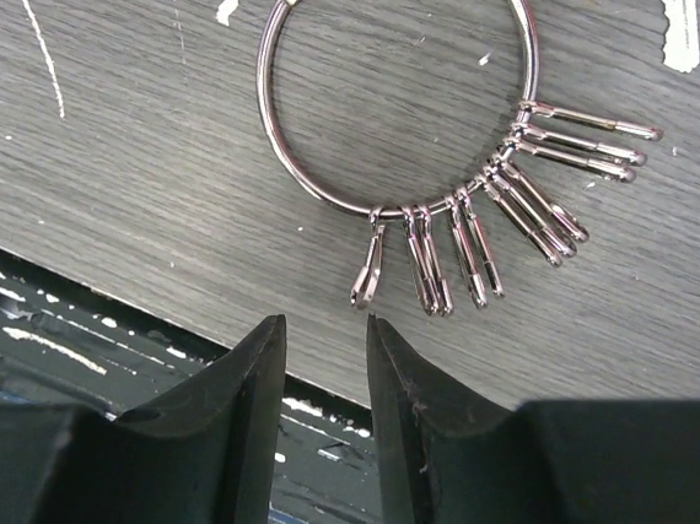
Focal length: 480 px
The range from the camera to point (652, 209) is 14.8 cm.
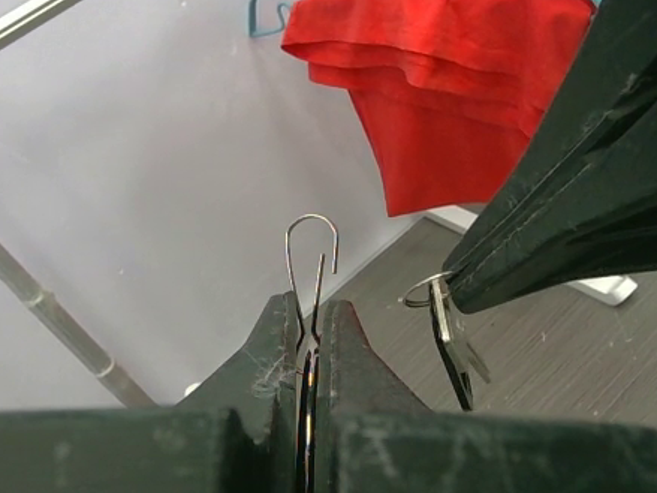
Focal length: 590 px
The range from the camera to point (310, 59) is 67.3 cm.
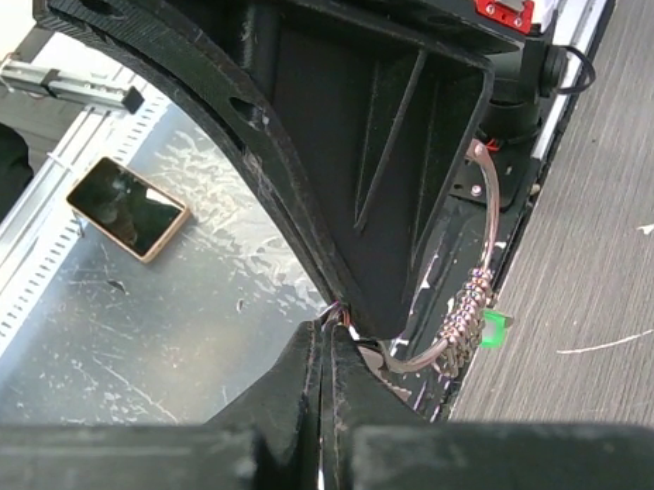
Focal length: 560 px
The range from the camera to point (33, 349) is 60.7 cm.
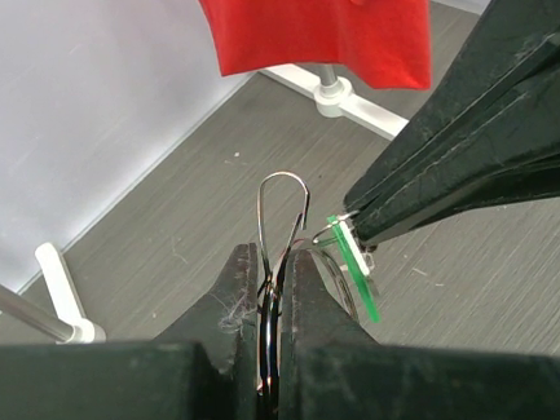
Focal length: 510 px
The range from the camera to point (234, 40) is 63.7 cm.
